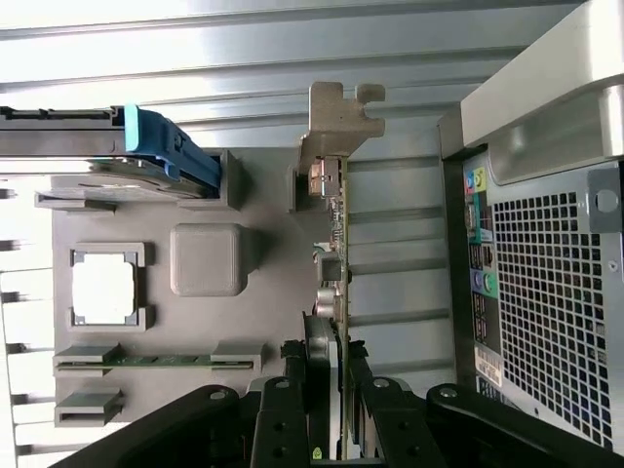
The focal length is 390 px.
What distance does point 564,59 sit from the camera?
0.485ft

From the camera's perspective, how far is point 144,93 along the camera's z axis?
297mm

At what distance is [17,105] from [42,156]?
21.9 cm

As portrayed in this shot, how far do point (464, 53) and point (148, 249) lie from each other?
0.284 metres

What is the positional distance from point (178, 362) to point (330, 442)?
17.4 centimetres

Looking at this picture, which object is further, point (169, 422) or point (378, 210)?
point (378, 210)

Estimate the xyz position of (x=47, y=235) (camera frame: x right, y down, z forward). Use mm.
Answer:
(-208, -3, 299)

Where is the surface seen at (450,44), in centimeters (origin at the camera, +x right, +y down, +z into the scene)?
(10.9, -15.2, 29.6)

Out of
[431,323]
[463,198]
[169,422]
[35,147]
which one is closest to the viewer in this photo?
[169,422]

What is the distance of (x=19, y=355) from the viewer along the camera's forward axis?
0.300 m

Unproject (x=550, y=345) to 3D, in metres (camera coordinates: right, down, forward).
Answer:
(0.125, 0.056, 0.198)

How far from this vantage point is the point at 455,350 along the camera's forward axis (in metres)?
0.284

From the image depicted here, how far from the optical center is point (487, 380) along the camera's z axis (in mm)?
268

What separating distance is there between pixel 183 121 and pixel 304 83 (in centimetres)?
9.8

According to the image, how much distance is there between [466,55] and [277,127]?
0.158m

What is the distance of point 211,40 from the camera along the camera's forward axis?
0.970 feet

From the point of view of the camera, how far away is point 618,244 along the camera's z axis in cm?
14.7

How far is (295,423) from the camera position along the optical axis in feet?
0.279

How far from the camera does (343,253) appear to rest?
0.484 feet

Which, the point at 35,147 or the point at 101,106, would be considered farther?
the point at 101,106

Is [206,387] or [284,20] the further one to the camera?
[284,20]

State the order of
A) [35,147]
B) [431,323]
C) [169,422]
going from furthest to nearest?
[431,323]
[35,147]
[169,422]
